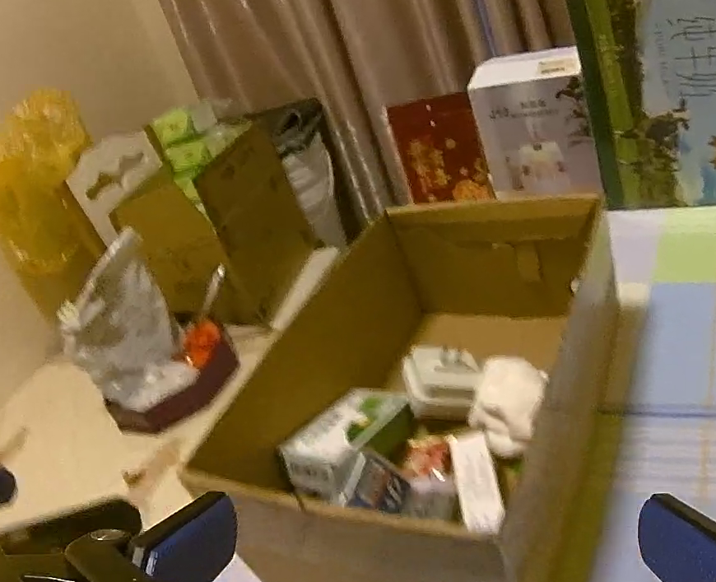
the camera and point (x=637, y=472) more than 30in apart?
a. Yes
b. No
b
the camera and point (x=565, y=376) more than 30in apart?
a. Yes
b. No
b
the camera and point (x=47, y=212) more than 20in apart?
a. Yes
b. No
a
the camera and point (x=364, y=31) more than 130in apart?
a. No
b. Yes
a
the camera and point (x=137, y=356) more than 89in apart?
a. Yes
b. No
b
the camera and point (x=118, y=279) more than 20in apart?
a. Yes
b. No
a
